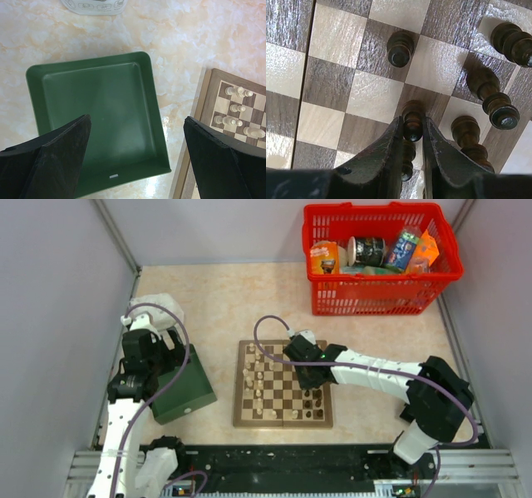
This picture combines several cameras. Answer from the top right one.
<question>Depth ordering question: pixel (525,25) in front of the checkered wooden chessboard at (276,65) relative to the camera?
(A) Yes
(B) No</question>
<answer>(A) Yes</answer>
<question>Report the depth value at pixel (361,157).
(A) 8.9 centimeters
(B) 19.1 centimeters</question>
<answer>(A) 8.9 centimeters</answer>
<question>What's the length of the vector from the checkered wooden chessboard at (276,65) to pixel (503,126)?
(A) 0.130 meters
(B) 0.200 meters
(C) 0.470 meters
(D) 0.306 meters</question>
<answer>(A) 0.130 meters</answer>
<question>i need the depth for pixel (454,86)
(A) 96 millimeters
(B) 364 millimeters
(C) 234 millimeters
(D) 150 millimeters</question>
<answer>(D) 150 millimeters</answer>
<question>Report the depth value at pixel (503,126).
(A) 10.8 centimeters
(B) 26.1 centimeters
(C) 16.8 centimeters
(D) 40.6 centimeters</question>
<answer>(A) 10.8 centimeters</answer>
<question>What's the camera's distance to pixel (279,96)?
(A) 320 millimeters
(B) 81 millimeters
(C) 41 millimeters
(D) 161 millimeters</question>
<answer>(D) 161 millimeters</answer>
